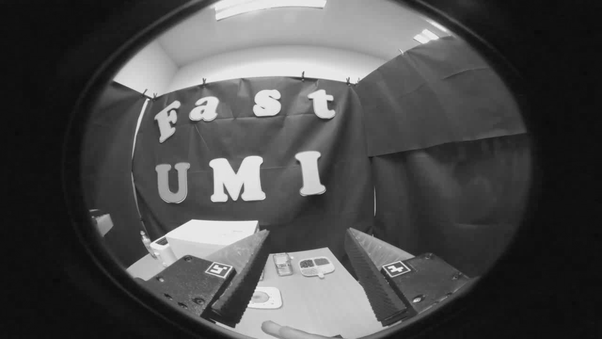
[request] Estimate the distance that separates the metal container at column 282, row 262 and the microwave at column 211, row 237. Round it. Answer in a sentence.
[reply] Between the metal container at column 282, row 262 and the microwave at column 211, row 237, the distance is 38 cm.
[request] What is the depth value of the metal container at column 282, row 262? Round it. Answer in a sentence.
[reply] The estimated depth of the metal container at column 282, row 262 from the camera is 64 cm.
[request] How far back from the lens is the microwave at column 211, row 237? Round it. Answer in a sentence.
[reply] From where the picture was taken, the microwave at column 211, row 237 is about 50 cm away.
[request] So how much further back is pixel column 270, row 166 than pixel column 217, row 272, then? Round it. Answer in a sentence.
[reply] Pixel column 270, row 166 is farther from the camera than pixel column 217, row 272 by 87 cm.
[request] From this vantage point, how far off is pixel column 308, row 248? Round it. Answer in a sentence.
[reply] Seen from the camera, pixel column 308, row 248 lies at a depth of 96 cm.
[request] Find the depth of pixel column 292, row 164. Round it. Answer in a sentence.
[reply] Pixel column 292, row 164 is at a depth of 96 cm.
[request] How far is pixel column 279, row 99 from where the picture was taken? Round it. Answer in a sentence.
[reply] The photo places pixel column 279, row 99 at a depth of 96 cm.
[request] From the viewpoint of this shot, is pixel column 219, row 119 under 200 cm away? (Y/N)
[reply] Y
